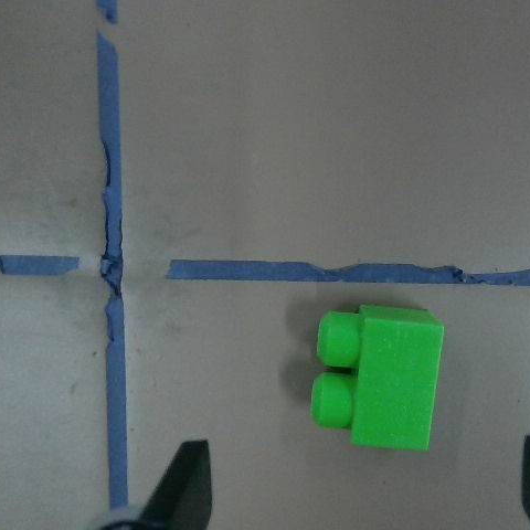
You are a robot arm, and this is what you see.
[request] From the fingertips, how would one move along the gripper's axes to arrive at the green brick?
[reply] Right: 1.7 cm; up: 1.0 cm; forward: 8.2 cm.
